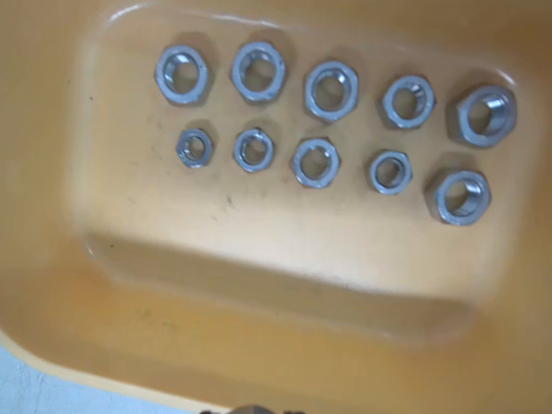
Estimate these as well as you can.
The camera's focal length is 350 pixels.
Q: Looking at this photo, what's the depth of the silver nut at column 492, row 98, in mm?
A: Roughly 158 millimetres.
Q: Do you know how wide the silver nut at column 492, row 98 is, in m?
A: Roughly 0.030 metres.
